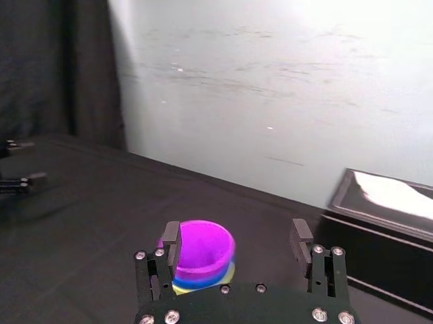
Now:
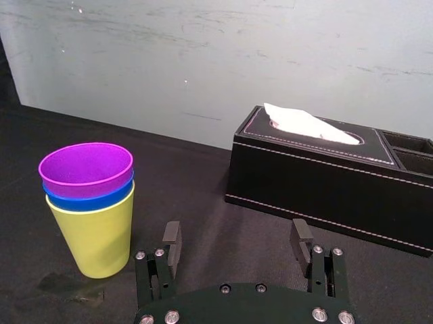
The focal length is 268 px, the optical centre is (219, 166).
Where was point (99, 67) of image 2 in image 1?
[192, 115]
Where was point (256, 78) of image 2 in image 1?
[344, 126]
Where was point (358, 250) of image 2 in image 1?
out of view
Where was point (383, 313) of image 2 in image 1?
out of view
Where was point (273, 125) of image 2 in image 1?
[367, 198]
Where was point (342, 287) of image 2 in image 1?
on the gripper
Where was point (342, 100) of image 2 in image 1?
out of view
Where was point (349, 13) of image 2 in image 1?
out of view
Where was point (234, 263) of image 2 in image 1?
out of view
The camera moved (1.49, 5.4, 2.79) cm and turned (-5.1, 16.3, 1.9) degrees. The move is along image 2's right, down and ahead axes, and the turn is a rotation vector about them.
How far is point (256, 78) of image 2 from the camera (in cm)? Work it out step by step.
Match in image 1: (344, 126)
Lens distortion: small
With the camera's turn undone = (344, 126) rotated by (5.1, -16.3, -1.9) degrees = (260, 103)
Disparity in y = 103 - 78 = 25 px
Pixels from centre = 103 - 166 = -63 px
Depth = (focal length * move down - pixels from centre * move ahead) / disparity = (268 * 5.4 - (-63) * 2.79) / 25 = (1447.2 - (-175.77)) / 25 = 1622.97 / 25 = 64.9 cm
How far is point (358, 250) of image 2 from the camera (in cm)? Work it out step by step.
Match in image 1: out of view, so can't triangulate
Depth by eye: about 29.1 cm
